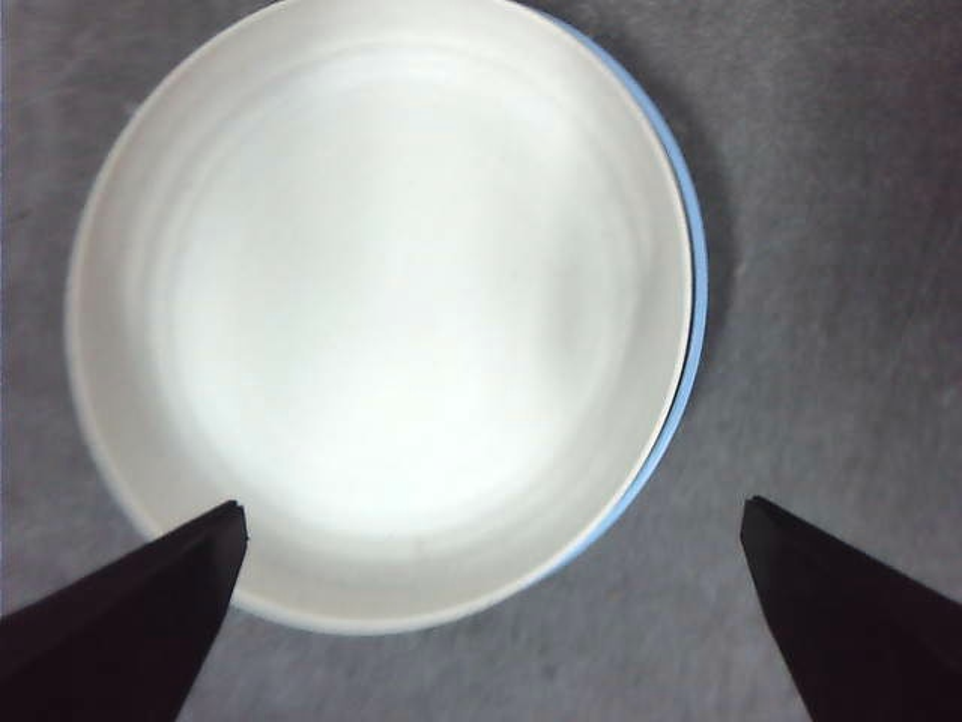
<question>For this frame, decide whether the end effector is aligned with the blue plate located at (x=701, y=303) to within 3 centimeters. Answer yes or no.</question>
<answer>No</answer>
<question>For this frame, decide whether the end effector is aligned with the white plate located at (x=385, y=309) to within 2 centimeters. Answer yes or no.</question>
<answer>No</answer>
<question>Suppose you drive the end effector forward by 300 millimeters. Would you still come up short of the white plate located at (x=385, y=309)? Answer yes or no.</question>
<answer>No</answer>
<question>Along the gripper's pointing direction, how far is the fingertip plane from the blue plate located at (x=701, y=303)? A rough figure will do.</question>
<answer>0.09 meters</answer>
